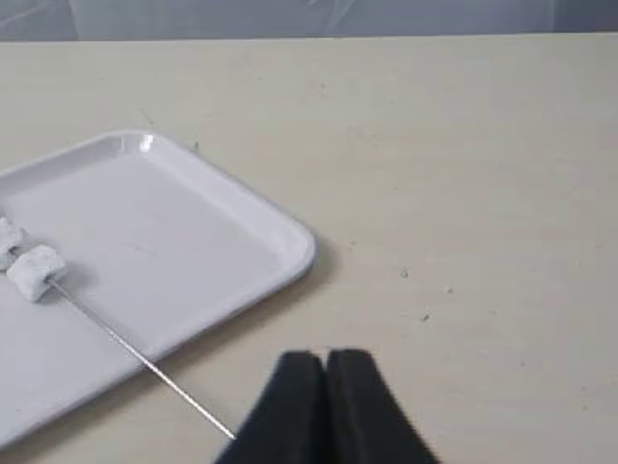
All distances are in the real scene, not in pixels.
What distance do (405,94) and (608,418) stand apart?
30.2 cm

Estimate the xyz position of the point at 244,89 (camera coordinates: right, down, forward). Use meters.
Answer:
(-0.047, -0.104, 0.589)

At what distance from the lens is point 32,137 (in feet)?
1.775

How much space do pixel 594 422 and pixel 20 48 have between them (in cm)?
53.2

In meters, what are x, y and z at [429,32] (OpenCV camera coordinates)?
(0.116, -0.192, 0.767)

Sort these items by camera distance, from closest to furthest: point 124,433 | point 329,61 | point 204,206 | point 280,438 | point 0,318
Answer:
point 280,438 < point 124,433 < point 0,318 < point 204,206 < point 329,61

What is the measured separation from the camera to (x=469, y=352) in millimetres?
367

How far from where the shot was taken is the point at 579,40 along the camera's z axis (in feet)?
2.090

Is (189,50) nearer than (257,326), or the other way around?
(257,326)

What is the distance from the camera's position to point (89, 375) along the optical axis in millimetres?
362

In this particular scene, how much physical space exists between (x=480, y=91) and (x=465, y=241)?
7.05 inches

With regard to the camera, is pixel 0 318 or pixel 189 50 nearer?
pixel 0 318

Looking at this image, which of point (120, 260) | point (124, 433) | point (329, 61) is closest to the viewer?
point (124, 433)

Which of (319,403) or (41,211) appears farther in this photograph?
(41,211)

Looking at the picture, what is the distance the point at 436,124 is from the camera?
53.8 cm

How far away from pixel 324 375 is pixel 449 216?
35.4cm

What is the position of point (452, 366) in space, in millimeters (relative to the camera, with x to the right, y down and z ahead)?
(64, 59, 361)

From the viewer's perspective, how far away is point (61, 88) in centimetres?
60.1

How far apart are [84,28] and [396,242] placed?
482mm

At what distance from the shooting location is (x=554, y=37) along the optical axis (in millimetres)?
645

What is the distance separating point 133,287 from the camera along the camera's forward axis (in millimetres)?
410

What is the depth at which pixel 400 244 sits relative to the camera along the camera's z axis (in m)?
0.433

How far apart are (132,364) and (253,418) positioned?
0.272 m
